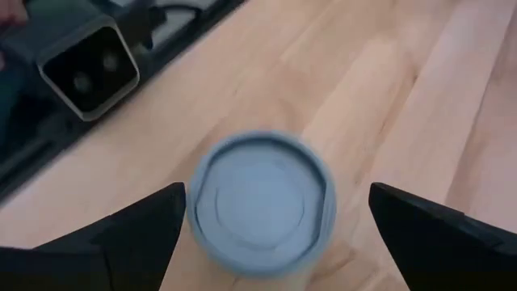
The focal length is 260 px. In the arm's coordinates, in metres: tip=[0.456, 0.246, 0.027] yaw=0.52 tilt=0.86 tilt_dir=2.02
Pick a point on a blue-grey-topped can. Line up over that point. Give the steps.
Blue-grey-topped can: pixel (261, 198)
Going straight down, the gripper lands at: (280, 195)
Gap right in the picture ≈ -0.009 m
Gap up in the picture ≈ -0.002 m
Picture right, in the arm's axes = (cos(yaw), sin(yaw)) = (cos(0.52), sin(0.52)) = (0.868, 0.497)
Picture up, in the arm's axes = (-sin(yaw), cos(yaw)) = (-0.497, 0.868)
Move = gap right × picture right + gap up × picture up = -0.009 × (0.868, 0.497) + (-0.002) × (-0.497, 0.868) = (-0.007, -0.006) m
Target = tip + move = (0.456, 0.246) + (-0.007, -0.006) = (0.449, 0.240) m
Length of the move = √((-0.007)² + (-0.006)²) = 0.009 m
Lined up already (within 0.02 m)? 0.009 < 0.02, so yes
